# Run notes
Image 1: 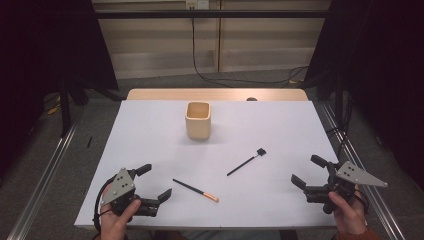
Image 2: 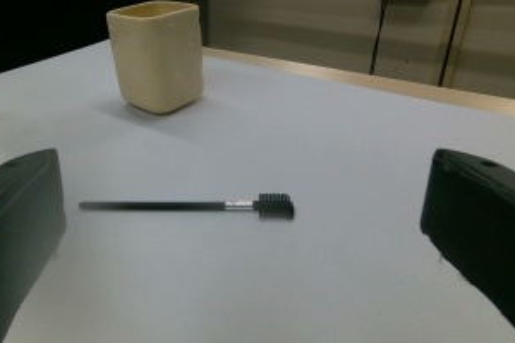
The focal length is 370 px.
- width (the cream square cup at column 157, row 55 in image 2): 9.9 cm
